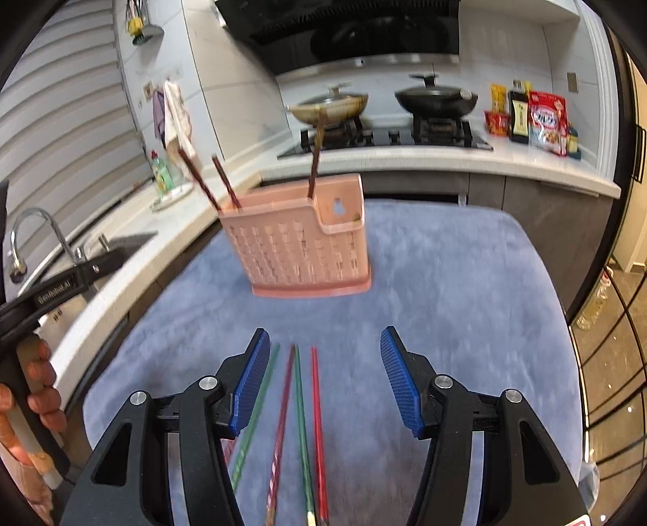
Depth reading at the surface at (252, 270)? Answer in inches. 13.9
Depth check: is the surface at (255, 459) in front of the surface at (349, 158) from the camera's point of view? yes
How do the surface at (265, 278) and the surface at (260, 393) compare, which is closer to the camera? surface at (260, 393)
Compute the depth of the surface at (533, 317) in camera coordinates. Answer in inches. 9.6
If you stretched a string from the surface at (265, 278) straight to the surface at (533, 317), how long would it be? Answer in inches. 15.2
